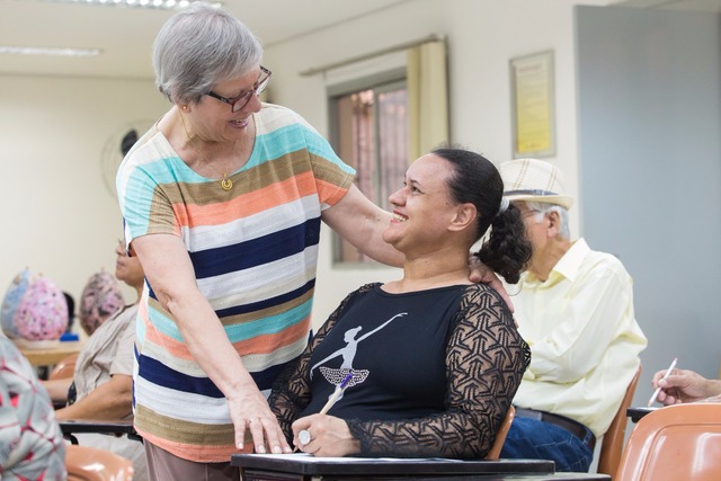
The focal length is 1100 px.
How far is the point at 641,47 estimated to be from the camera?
5379 millimetres

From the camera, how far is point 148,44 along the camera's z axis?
8430 mm

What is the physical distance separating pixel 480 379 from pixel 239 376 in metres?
0.43

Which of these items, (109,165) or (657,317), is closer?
(657,317)

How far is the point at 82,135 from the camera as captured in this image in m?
9.76

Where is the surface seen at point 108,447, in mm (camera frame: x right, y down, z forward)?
(-734, 604, 3199)

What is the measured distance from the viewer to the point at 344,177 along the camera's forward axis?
229 cm

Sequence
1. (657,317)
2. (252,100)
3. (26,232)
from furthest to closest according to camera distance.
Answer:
(26,232), (657,317), (252,100)

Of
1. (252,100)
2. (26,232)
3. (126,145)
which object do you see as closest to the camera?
(252,100)

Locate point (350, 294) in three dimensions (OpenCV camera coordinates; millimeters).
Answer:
(-20, 116, 2344)

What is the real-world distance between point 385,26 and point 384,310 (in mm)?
5379

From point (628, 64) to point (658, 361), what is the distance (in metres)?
1.44

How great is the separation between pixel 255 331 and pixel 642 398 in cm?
345

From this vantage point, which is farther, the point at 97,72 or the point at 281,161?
the point at 97,72

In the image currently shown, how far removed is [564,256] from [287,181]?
139 centimetres

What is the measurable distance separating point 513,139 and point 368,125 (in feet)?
6.12

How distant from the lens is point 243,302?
2121mm

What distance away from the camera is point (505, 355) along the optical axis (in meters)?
1.96

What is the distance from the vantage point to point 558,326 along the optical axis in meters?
3.22

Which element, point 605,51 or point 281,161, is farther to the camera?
point 605,51

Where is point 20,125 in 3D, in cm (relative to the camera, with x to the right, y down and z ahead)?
(-294, -99, 949)

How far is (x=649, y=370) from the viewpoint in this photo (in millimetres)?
5176

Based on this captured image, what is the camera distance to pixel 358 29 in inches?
300
